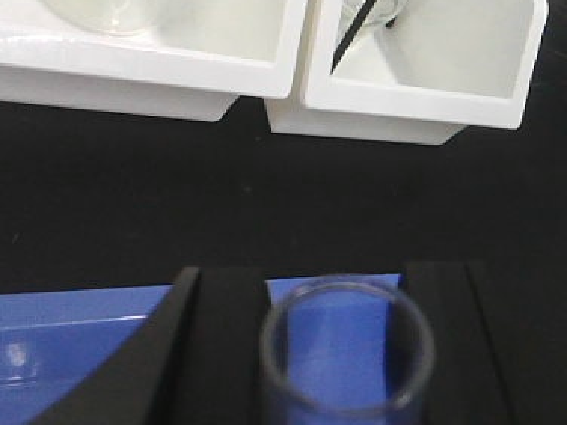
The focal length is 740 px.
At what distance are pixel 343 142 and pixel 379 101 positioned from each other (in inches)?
2.52

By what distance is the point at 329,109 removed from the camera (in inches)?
14.72

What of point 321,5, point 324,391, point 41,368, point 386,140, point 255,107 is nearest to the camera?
point 324,391

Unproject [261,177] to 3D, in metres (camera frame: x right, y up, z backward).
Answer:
(-0.012, 0.019, -0.404)

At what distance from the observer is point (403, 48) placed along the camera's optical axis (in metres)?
0.505

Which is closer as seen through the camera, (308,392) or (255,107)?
(308,392)

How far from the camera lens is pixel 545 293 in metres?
0.455

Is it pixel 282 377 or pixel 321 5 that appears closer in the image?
pixel 282 377

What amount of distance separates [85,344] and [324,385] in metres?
0.225

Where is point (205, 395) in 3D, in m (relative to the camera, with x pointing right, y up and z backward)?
(-0.009, -0.021, -0.090)

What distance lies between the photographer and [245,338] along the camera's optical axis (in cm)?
9.9

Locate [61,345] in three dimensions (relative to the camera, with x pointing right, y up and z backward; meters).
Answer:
(-0.082, -0.048, -0.288)

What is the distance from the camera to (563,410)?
82 millimetres

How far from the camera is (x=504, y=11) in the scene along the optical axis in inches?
17.08

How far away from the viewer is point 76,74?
0.319 metres

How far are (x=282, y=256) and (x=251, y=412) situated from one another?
0.966 ft

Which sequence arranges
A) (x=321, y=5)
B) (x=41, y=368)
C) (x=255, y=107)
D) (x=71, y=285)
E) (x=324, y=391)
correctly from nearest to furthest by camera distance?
(x=324, y=391) → (x=41, y=368) → (x=71, y=285) → (x=321, y=5) → (x=255, y=107)

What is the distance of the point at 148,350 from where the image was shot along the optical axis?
0.303 feet

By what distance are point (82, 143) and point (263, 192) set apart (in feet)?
0.311

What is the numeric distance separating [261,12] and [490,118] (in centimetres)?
15.5

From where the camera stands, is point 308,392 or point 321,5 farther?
point 321,5

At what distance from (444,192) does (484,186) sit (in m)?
0.039

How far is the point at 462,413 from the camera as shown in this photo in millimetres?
84
